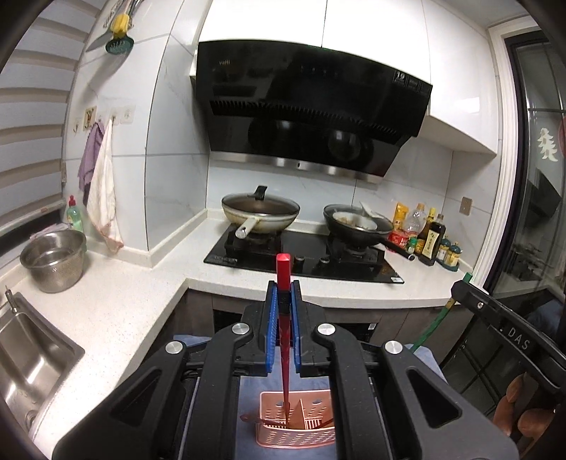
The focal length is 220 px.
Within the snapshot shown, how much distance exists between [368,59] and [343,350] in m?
0.831

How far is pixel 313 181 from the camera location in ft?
3.616

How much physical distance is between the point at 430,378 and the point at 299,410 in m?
0.303

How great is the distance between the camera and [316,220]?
3.836 ft

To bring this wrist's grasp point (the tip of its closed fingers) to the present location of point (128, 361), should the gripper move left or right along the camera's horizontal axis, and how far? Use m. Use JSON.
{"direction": "left", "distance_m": 0.304}

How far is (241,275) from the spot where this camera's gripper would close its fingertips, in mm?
575

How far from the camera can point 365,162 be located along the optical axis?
0.961m

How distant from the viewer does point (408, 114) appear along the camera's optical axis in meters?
0.647

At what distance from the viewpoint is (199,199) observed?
1.026 metres

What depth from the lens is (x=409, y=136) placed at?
73.1 cm

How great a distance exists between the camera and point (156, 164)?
576 mm

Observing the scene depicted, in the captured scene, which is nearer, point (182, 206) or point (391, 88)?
point (391, 88)

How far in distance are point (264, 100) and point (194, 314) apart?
797mm

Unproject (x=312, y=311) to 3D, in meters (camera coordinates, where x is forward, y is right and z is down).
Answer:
(0.091, 0.013, 0.036)

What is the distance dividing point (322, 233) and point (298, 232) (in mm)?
137

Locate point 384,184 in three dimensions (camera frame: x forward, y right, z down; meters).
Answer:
(1.100, 0.559, -0.253)

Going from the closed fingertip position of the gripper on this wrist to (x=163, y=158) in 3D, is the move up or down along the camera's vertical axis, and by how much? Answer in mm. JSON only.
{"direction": "up", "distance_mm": 268}

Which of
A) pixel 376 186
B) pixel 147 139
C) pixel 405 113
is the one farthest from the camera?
pixel 376 186

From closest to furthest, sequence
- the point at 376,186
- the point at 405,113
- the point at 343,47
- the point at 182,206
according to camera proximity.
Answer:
the point at 343,47 → the point at 405,113 → the point at 182,206 → the point at 376,186

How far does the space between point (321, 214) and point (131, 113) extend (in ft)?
3.258

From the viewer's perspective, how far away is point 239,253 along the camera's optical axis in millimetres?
809

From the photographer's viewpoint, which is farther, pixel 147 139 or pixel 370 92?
pixel 370 92

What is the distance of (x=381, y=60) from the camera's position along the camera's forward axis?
0.551 meters

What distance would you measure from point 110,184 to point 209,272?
0.432 m

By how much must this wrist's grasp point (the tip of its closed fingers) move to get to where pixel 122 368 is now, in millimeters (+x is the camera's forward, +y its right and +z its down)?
(133, -308, 230)

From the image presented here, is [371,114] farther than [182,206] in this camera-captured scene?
No

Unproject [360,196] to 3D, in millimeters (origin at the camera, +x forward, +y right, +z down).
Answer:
(1125, 417, -179)
